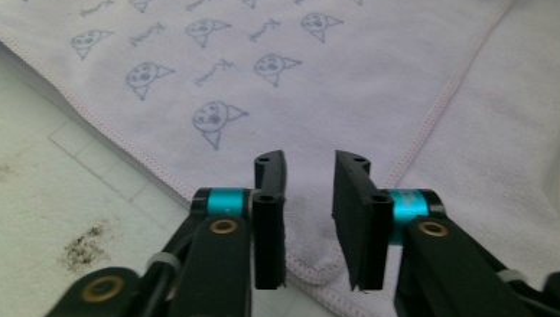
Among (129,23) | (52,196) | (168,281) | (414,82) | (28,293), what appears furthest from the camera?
(129,23)

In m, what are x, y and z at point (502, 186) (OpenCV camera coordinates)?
(0.118, 0.015, 0.165)

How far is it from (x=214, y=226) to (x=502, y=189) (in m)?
0.162

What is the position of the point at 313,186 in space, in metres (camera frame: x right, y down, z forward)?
(0.017, 0.014, 0.159)

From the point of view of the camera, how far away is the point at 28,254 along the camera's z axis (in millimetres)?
144

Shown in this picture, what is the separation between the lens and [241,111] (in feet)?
0.612

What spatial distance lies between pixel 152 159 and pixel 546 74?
0.265 m

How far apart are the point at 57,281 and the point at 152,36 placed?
0.166 metres

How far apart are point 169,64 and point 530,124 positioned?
23.0 centimetres

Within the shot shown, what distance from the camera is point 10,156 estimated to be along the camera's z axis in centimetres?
17.3

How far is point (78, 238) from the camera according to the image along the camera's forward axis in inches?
5.82

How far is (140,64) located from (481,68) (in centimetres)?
23.3

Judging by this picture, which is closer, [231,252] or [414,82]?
[231,252]

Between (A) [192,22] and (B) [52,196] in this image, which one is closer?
(B) [52,196]

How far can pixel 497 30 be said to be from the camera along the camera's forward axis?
0.793 ft

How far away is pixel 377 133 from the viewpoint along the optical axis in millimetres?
182

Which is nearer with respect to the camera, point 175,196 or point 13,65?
point 175,196

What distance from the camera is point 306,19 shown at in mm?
235

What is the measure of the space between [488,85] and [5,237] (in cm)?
29.1

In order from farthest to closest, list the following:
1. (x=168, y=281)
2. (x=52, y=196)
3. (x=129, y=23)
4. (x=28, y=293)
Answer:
1. (x=129, y=23)
2. (x=52, y=196)
3. (x=28, y=293)
4. (x=168, y=281)

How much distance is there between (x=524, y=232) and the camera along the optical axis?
145mm

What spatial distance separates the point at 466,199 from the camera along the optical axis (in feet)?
0.528

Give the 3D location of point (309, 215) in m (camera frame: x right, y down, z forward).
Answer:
(0.014, 0.026, 0.143)
